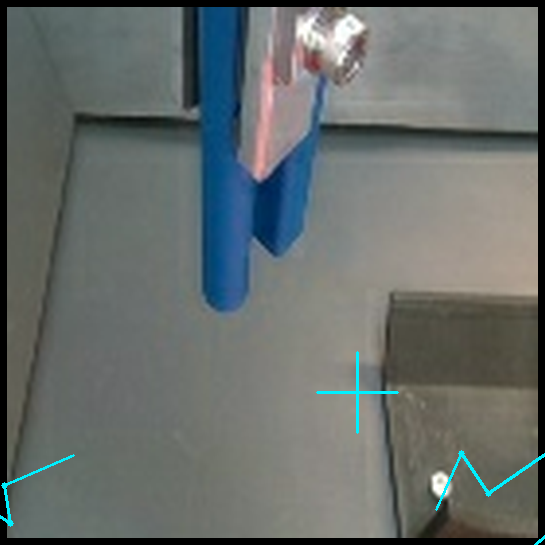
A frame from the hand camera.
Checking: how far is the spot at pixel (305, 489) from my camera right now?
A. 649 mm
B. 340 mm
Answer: B
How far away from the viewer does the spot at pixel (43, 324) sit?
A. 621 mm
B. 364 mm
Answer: B
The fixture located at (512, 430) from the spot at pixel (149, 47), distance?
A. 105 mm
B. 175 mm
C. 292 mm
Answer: C
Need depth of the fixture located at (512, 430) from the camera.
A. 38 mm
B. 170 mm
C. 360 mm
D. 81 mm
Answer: C
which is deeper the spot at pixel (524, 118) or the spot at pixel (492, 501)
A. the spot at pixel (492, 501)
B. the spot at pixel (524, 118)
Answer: B
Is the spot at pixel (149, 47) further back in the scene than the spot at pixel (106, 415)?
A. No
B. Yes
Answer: B
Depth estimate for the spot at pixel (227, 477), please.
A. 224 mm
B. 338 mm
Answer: B
